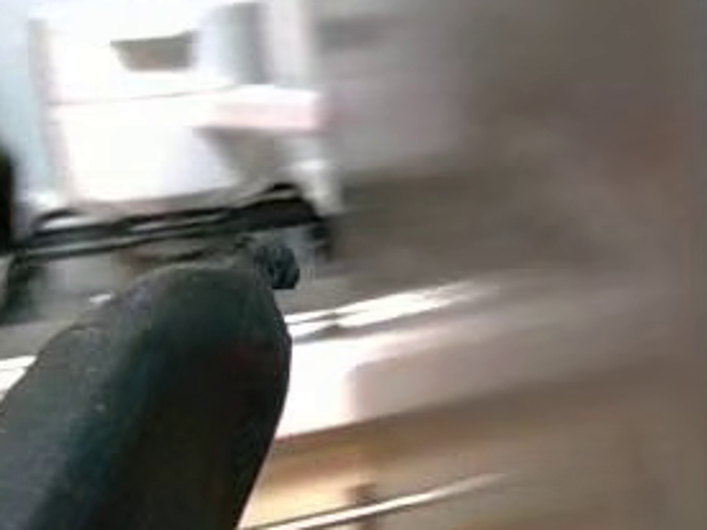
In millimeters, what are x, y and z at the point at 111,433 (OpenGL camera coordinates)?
(-15, -11, -70)

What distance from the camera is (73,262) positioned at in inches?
34.65

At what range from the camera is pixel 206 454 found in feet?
0.28

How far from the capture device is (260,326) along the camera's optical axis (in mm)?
96

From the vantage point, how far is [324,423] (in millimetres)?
609

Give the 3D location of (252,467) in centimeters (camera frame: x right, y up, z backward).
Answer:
(-0.9, -1.8, -9.8)

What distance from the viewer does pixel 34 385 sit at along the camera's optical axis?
3.00 inches

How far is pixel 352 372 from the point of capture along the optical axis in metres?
0.60

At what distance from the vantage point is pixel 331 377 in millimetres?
603

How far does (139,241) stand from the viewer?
90.9cm

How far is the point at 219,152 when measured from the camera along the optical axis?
87.7 centimetres

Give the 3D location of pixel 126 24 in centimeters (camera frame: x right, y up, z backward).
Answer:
(-17.4, 19.0, -84.7)
